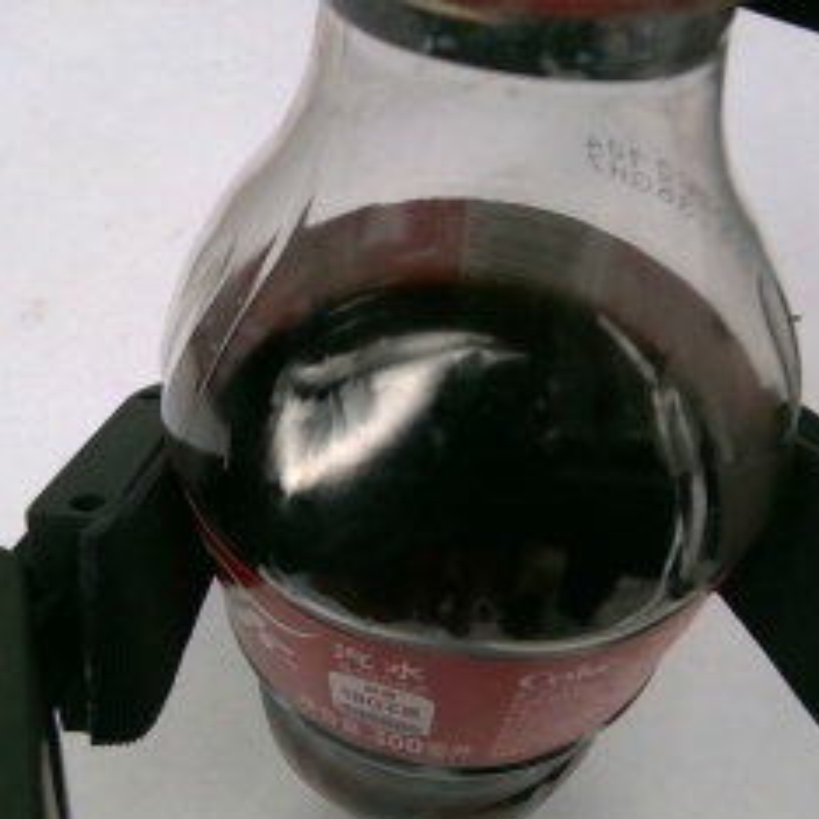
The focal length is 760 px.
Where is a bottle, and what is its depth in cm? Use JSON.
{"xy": [477, 397], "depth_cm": 6.5}
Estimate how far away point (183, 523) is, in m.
0.09
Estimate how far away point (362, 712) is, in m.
0.08
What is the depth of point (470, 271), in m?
0.06
